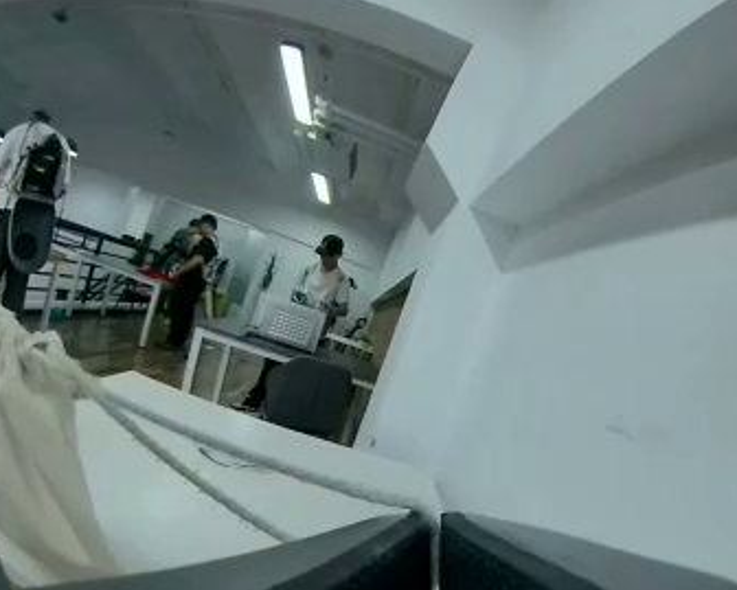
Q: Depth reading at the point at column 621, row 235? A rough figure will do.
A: 0.5m
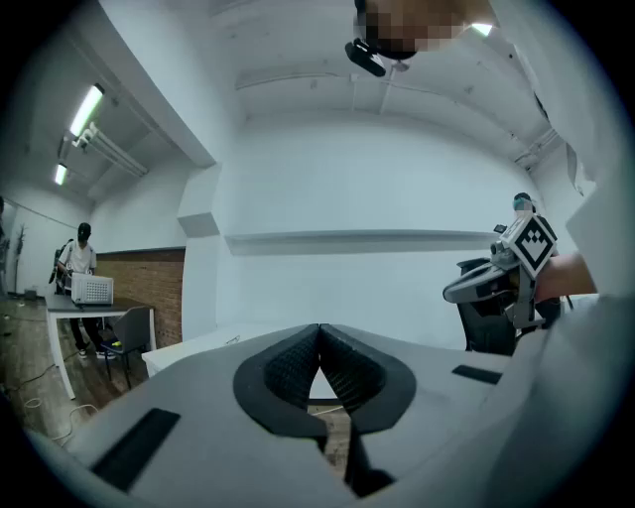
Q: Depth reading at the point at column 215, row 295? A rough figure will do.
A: 1.1m
